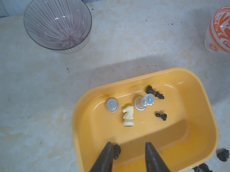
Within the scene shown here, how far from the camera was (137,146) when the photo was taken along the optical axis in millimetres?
200

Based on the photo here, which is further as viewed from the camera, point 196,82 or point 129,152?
point 129,152

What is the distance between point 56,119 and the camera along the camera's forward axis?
8.43 inches

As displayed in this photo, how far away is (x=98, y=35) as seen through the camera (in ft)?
0.84

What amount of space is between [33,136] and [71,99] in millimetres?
96

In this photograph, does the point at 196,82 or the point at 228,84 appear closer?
the point at 196,82

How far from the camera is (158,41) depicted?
0.26 metres

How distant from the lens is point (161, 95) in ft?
0.69

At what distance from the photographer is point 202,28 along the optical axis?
27.0cm

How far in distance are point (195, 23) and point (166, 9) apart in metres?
0.10

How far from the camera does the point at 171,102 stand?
0.722 ft

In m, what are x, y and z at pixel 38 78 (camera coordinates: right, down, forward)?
(-0.163, -0.014, 0.231)

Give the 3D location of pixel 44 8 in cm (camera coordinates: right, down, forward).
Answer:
(-13.4, -14.1, 21.0)

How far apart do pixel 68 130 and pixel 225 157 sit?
35.8 cm

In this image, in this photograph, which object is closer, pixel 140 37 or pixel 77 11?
pixel 77 11

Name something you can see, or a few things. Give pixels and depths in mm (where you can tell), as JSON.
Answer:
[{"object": "storage box", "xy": [200, 104], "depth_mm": 174}, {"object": "cream knight", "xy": [128, 115], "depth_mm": 200}, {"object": "ribbed glass bowl", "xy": [57, 25]}]

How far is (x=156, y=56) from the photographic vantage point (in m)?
0.25

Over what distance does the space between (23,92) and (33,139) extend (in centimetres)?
9.2
